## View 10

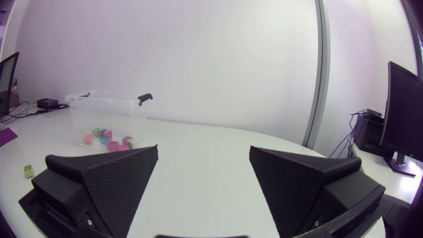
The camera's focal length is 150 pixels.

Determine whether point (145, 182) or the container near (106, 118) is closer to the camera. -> point (145, 182)
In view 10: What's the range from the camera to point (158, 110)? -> 80.2cm
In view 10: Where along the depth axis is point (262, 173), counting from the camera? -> 8.4cm
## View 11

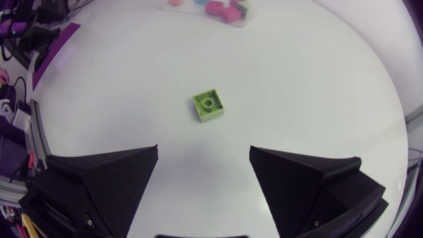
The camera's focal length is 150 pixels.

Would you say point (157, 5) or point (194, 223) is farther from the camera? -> point (157, 5)
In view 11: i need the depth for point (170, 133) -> 19.9cm
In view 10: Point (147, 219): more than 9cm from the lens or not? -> yes
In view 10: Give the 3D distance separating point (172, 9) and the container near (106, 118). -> 65.7cm
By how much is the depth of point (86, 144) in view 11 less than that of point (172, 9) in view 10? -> 46.3cm
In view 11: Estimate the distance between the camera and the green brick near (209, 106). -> 20.8cm
